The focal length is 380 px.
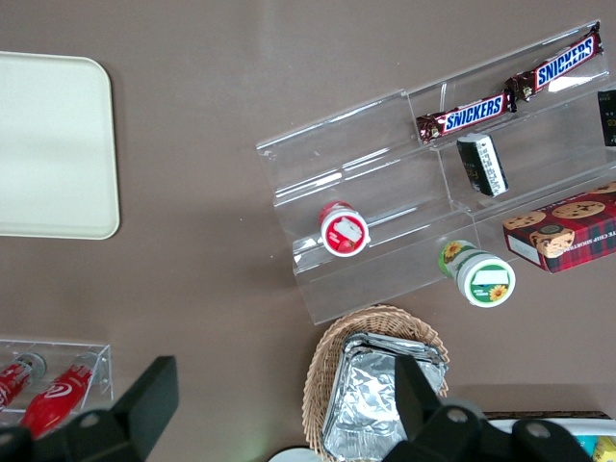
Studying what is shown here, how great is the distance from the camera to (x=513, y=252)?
461mm

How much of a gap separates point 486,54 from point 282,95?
0.963 ft

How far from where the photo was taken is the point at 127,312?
0.625 meters

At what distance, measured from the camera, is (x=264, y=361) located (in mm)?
650

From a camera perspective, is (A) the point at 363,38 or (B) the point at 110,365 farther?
(B) the point at 110,365

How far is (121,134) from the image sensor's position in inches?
21.78

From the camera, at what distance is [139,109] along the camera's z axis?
546 millimetres

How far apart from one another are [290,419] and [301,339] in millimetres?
155

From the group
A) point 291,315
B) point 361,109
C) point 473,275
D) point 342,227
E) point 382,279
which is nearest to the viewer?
point 473,275

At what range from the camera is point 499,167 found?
44.9 centimetres

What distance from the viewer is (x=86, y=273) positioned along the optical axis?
0.606m

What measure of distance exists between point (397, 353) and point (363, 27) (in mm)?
470

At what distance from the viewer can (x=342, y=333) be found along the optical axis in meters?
0.626

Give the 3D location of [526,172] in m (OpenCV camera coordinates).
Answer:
(0.319, -0.083, 0.577)

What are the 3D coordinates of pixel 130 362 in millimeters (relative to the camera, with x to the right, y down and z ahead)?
(-309, 227, 648)

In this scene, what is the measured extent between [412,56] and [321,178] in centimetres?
21.2

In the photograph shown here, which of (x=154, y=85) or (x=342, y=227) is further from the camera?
(x=154, y=85)

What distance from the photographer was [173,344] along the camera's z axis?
0.638 metres

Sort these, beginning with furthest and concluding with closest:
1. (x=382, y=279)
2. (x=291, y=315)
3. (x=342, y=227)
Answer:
(x=291, y=315)
(x=382, y=279)
(x=342, y=227)

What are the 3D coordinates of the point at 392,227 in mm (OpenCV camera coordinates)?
(121, -1, 591)

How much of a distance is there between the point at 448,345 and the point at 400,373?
0.578m

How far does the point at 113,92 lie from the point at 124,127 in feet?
0.157

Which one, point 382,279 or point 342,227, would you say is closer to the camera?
point 342,227
